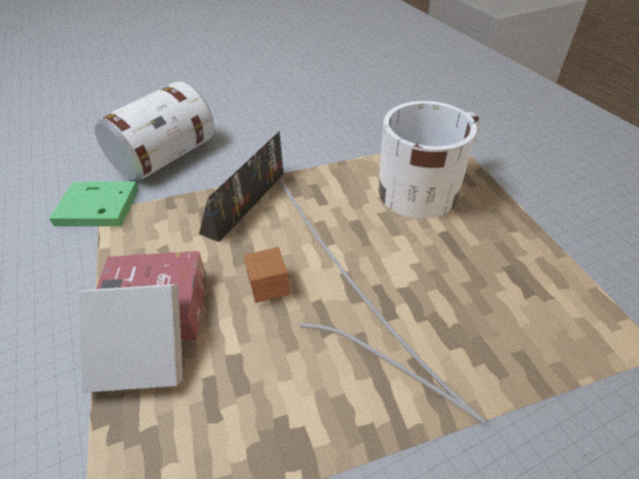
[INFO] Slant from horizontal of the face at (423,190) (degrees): 89°
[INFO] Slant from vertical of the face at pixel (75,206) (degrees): 90°
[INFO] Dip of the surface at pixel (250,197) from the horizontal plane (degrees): 90°
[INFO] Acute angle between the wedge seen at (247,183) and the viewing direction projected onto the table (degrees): 29°
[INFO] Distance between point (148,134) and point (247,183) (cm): 12.1 centimetres
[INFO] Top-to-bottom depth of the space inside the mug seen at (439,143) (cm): 7.6 centimetres
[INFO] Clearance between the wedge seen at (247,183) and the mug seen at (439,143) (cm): 10.7 centimetres
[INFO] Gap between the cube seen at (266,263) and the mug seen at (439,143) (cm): 13.3 centimetres
